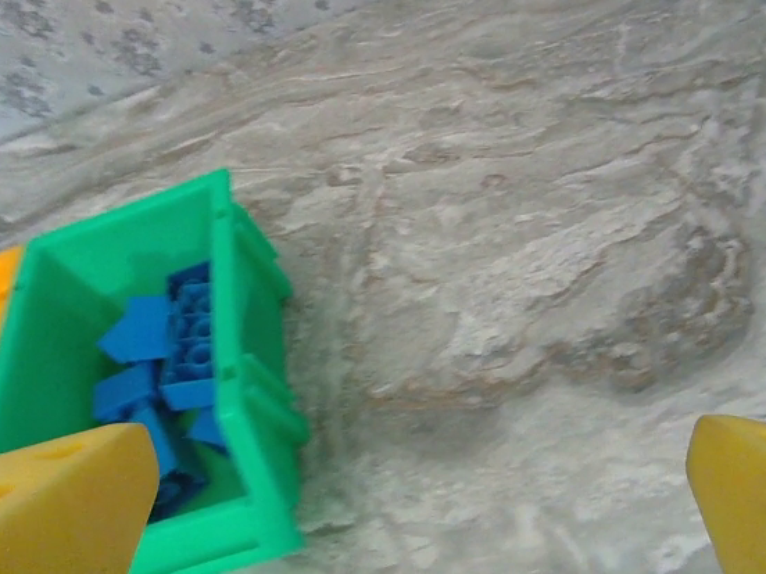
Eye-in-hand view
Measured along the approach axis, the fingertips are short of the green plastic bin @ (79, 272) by 7.9 in.
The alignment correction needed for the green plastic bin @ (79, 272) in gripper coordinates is 7.5 in left and 2.9 in down.
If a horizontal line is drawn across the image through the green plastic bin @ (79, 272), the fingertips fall below it.
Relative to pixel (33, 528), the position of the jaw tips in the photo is higher.
